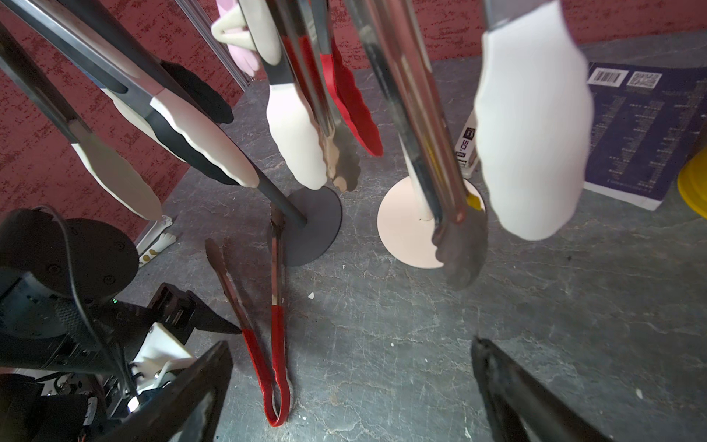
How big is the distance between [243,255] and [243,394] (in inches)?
7.72

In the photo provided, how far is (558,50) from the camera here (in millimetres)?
73

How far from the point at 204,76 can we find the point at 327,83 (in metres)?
0.762

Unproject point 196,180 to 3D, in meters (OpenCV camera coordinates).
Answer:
(-0.377, -0.083, 0.614)

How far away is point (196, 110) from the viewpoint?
0.649 feet

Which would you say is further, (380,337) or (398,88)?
(380,337)

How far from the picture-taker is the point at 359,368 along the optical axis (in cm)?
28.6

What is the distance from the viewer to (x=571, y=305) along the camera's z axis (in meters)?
0.243

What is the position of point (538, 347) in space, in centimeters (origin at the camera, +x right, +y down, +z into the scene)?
(18.2, 11.7, 23.7)

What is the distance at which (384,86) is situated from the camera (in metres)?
0.097

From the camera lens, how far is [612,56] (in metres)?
0.350

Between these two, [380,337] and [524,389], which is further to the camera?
[380,337]

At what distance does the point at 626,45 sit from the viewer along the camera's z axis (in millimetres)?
350

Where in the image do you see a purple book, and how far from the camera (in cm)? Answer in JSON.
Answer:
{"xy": [642, 127], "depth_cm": 28.3}

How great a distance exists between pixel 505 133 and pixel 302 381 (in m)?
0.323

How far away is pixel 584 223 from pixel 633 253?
0.044 metres

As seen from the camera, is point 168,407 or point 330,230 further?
point 330,230

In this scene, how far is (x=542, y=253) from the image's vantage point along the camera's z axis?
0.272 meters
